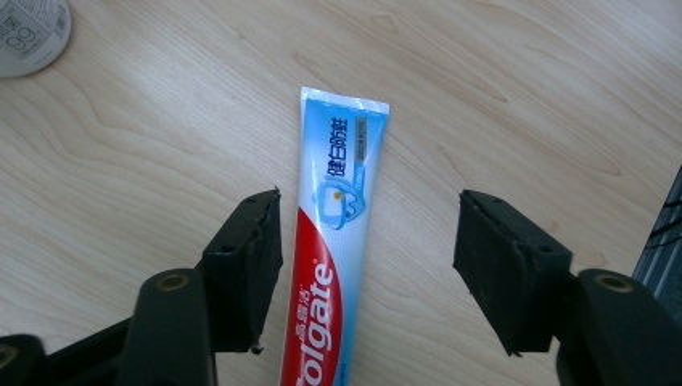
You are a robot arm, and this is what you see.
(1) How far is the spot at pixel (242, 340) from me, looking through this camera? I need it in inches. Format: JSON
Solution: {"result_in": 3}
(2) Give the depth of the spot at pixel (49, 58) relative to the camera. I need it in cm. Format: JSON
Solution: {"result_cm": 21}
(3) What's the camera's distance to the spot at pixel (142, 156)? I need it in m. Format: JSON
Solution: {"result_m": 0.21}
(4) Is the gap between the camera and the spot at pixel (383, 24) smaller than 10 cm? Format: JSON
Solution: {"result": false}
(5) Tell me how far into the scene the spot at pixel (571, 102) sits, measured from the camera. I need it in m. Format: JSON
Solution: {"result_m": 0.25}
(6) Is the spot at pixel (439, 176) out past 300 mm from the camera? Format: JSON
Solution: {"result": false}
